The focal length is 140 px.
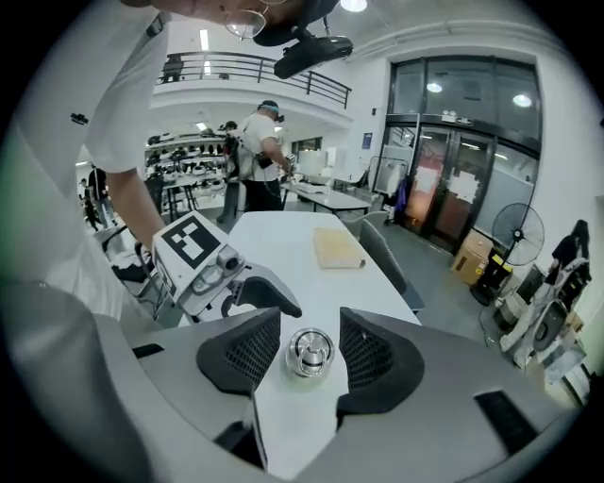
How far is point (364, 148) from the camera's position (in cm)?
337.8

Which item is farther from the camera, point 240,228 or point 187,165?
point 187,165

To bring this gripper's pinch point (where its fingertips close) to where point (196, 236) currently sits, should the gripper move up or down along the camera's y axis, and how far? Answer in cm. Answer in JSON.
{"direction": "up", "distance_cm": 5.8}

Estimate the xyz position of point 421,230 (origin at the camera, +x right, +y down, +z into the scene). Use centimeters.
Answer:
(268.7, -23.0, 285.6)

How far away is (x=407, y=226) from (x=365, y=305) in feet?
12.08

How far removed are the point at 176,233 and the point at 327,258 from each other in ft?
1.29

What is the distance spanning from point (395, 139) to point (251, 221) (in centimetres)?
409.6

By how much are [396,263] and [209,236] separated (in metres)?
0.62

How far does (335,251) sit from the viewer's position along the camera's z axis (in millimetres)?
485

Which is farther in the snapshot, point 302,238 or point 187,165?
point 187,165

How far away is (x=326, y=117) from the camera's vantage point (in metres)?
3.16

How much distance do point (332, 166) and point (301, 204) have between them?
168.2 cm

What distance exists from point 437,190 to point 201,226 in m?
3.79

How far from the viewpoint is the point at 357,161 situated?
12.146 feet

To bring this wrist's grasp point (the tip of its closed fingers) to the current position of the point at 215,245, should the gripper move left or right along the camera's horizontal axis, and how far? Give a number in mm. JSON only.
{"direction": "left", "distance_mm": 104}

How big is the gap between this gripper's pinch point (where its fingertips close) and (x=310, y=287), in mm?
300

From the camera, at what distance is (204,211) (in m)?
2.99

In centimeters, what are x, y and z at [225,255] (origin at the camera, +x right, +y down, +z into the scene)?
(-10.1, 1.8, 15.9)

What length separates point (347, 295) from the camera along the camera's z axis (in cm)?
37.6

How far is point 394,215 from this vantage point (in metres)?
3.13

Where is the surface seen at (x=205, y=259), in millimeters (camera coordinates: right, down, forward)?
(-112, 21, 135)

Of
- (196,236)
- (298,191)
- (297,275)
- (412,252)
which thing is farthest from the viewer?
(412,252)

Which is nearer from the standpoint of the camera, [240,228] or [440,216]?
[240,228]

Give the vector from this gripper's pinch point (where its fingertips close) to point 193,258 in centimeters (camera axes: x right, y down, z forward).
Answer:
(-11.1, -3.4, 1.8)

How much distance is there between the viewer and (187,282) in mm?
112

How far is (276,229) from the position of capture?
0.68m

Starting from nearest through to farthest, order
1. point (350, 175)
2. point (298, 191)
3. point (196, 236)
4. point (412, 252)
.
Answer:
point (196, 236), point (298, 191), point (412, 252), point (350, 175)
